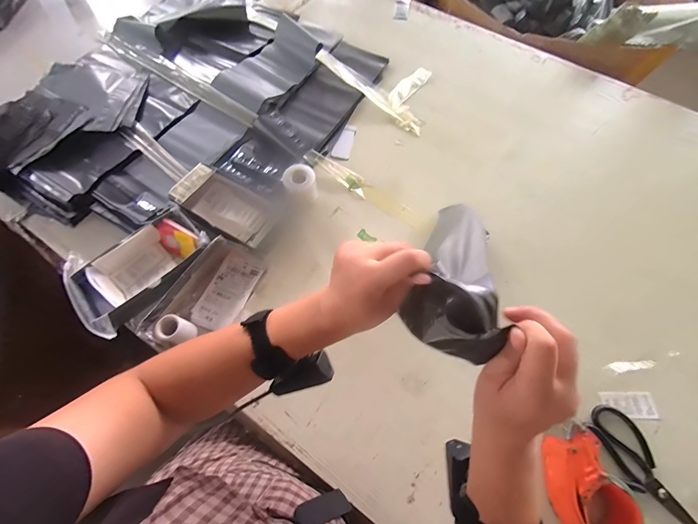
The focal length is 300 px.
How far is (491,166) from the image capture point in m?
0.694

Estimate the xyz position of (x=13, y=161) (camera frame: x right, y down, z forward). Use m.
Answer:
(-0.720, -0.216, 0.649)

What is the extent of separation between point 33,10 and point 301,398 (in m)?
1.408

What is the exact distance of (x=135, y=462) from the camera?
0.270m

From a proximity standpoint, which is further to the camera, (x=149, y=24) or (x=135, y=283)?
(x=149, y=24)

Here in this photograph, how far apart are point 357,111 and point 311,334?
665 mm

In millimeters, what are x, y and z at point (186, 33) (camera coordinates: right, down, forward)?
(-455, -638, 846)

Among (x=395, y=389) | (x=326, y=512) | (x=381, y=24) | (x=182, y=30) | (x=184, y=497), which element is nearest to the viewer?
(x=184, y=497)

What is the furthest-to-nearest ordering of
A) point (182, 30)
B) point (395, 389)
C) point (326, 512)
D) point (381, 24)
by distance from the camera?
point (381, 24)
point (182, 30)
point (395, 389)
point (326, 512)

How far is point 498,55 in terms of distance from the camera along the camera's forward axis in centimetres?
87.8

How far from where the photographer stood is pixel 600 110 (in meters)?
0.798

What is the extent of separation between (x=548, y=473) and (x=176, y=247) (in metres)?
0.736

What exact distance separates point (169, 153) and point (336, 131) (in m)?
0.392

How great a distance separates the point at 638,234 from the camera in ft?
1.915

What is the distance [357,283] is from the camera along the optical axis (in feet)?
0.794

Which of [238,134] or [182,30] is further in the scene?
[182,30]

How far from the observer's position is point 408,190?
683mm

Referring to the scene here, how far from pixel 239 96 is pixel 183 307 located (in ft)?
1.796

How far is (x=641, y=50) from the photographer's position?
0.909m

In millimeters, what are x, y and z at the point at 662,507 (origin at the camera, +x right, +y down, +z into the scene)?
(475, 372, 459)

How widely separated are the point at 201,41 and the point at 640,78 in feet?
4.896

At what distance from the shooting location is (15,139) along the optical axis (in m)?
0.707

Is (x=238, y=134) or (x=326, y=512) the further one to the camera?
(x=238, y=134)
